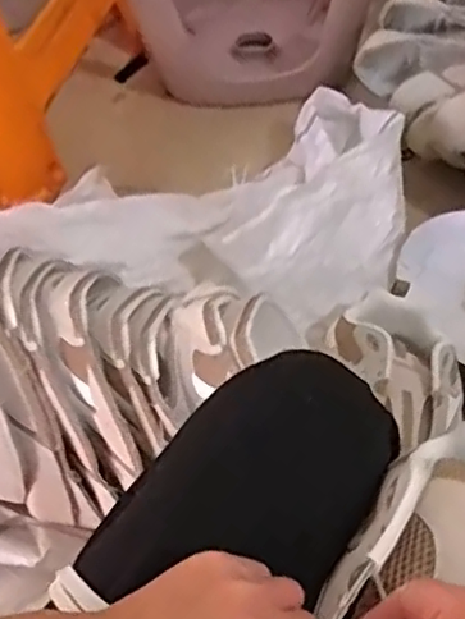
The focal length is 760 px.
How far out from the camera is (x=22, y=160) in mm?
983

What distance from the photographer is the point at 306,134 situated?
36.41 inches

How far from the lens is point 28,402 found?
2.004 ft

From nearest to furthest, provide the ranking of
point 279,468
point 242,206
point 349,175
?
point 279,468
point 349,175
point 242,206

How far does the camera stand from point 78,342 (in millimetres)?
609

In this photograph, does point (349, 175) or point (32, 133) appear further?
point (32, 133)

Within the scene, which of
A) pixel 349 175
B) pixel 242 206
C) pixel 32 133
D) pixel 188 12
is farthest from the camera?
pixel 188 12

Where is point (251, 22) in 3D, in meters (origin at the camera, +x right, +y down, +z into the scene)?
(0.032, -0.403, 1.169)

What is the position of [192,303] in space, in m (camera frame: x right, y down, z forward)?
(-0.031, -0.003, 0.628)

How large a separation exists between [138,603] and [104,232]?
549 mm

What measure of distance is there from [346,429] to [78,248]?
475 mm

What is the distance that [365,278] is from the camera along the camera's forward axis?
81.0cm

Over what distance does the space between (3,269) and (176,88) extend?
510 millimetres

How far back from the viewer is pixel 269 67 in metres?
1.147

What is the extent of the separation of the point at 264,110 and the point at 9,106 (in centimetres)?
32.3

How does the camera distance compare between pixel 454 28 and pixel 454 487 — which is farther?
pixel 454 28

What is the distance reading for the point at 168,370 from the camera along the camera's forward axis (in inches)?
23.52

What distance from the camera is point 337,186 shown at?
0.785 m

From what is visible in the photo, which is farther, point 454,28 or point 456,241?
point 454,28

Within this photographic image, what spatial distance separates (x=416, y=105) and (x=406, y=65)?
67 mm

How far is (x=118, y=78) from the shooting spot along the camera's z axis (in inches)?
43.20

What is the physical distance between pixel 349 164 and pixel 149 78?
0.406m

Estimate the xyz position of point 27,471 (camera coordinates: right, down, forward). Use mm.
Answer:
(-164, 131, 620)
